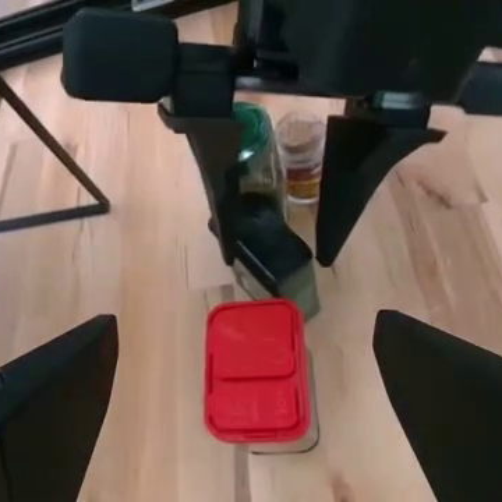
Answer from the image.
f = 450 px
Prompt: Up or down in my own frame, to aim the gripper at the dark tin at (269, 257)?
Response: down

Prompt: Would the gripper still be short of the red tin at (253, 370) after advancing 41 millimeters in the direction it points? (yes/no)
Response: Yes

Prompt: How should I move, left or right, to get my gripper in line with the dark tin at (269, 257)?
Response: right

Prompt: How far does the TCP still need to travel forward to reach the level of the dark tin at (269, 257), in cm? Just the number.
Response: 12.2

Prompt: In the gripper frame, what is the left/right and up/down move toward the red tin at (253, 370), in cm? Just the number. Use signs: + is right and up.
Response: (0.9, -6.6)

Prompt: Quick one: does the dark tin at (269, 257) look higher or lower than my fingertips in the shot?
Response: Higher

